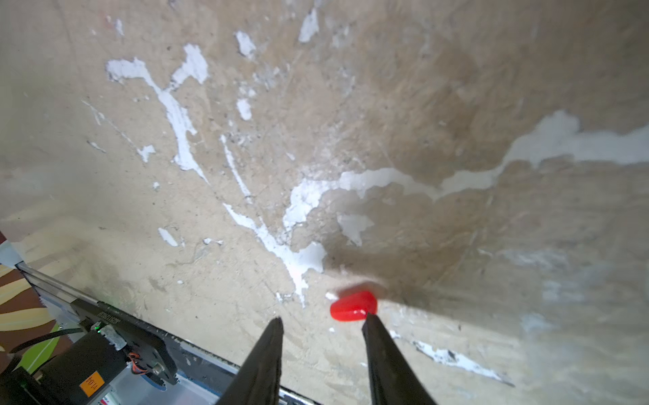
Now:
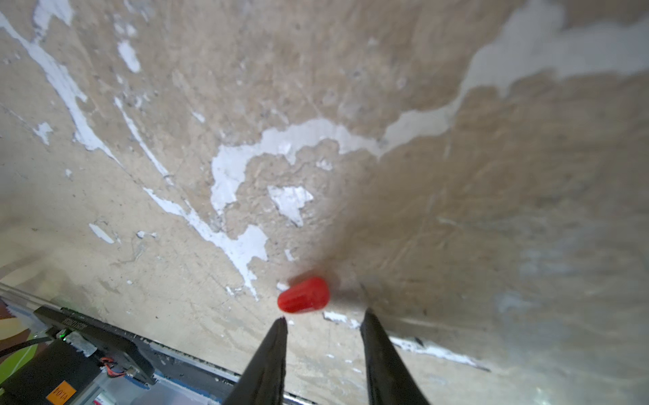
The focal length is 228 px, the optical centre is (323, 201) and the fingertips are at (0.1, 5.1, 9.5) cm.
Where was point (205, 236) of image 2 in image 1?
[269, 247]
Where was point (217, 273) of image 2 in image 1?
[270, 280]
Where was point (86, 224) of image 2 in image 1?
[155, 228]
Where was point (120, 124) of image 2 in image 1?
[219, 154]
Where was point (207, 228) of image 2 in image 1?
[272, 241]
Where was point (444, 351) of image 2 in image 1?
[473, 365]
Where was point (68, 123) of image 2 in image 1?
[172, 148]
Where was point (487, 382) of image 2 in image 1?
[511, 397]
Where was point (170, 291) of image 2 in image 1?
[219, 292]
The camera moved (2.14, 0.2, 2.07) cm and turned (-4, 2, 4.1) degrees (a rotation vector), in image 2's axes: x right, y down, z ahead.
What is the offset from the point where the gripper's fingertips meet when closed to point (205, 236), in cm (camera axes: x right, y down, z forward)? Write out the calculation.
Match in image 1: (269, 247)
Lens distortion: small
Corrected for the turn = (269, 247) rotated by (4, -2, -4.1) degrees = (264, 235)
Shift in x = 264 - 205 = 59 px
Pixels from centre = 264 - 323 = -59 px
Depth = (focal length * move right - pixels from centre * move ahead) / shift = (228 * 2.14 - (-59) * 2.07) / 59 = (487.92 - (-122.13)) / 59 = 610.05 / 59 = 10.3 cm
Right of the camera = (x - centre x) * depth / focal length = (205 - 323) * 10.3 / 228 = -5.3 cm
Down from the camera = (y - centre y) * depth / focal length = (236 - 201) * 10.3 / 228 = 1.6 cm
Offset = (right, down, depth) - fingertips = (-5.3, 1.6, 10.3) - (0.1, 5.1, 9.5) = (-5.4, -3.5, 0.8) cm
Between the fingers? no
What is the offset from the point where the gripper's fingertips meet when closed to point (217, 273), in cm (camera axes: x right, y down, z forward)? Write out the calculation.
Match in image 1: (270, 280)
Lens distortion: small
Corrected for the turn = (270, 280) rotated by (4, -2, -4.1) degrees = (268, 267)
Shift in x = 268 - 217 = 51 px
Pixels from centre = 268 - 323 = -55 px
Depth = (focal length * move right - pixels from centre * move ahead) / shift = (228 * 2.14 - (-55) * 2.07) / 51 = (487.92 - (-113.85)) / 51 = 601.77 / 51 = 11.8 cm
Right of the camera ~ -5.5 cm
Down from the camera ~ 3.5 cm
Offset = (right, down, depth) - fingertips = (-5.5, 3.5, 11.8) - (0.1, 5.1, 9.5) = (-5.6, -1.6, 2.3) cm
Between the fingers? no
